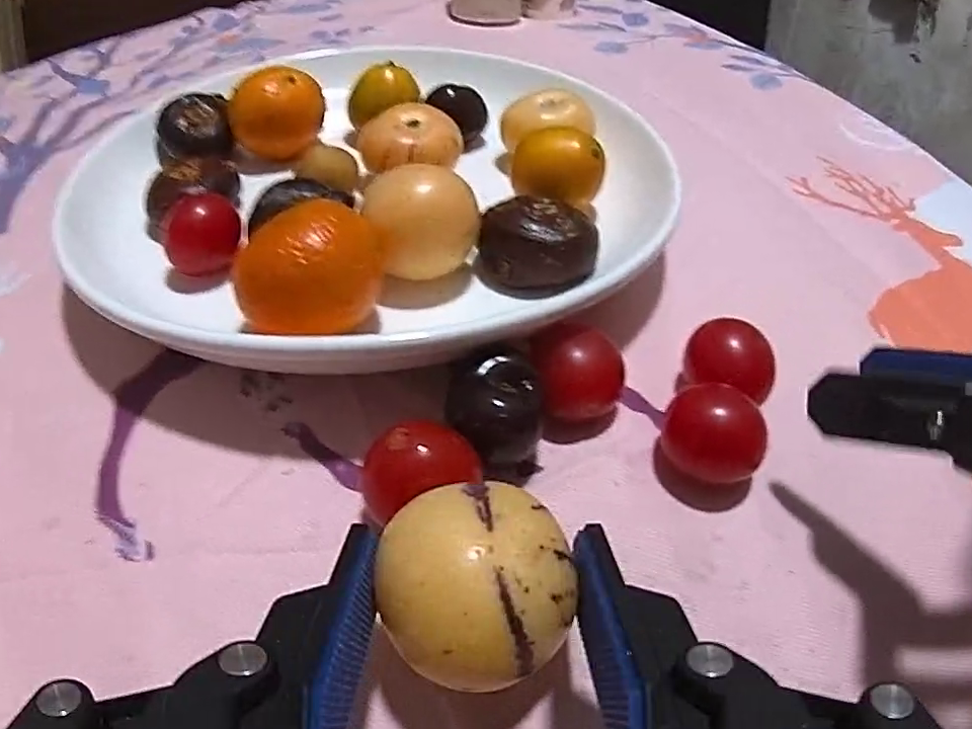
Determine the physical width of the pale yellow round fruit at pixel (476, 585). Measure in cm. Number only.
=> 3.7
